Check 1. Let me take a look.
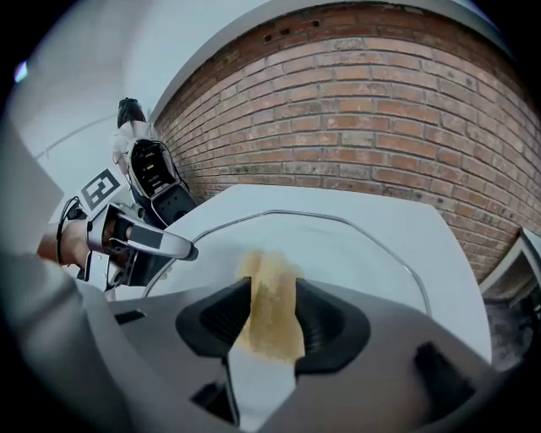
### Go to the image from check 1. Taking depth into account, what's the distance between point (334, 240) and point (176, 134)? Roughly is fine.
Around 140 cm

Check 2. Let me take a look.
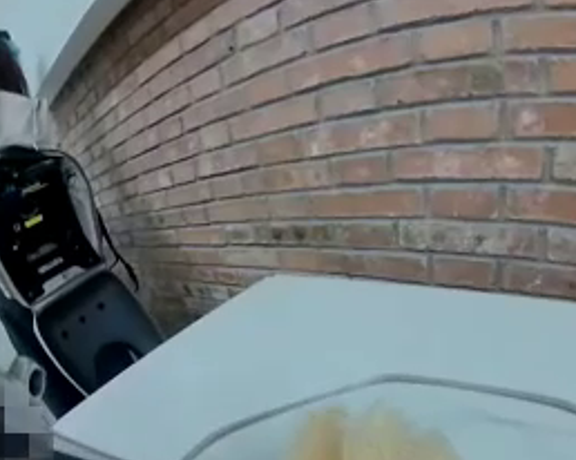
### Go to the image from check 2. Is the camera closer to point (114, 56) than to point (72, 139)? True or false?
True

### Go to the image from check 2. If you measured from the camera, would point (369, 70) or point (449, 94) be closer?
Point (449, 94)

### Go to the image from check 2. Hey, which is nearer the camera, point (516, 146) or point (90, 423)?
Point (90, 423)

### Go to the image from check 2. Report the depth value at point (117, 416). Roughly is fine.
Around 35 cm

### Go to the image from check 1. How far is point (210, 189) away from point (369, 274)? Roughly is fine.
Around 112 cm

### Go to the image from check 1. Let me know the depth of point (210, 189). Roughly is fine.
Around 100 cm

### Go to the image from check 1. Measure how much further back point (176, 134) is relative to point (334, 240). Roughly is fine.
Around 62 cm

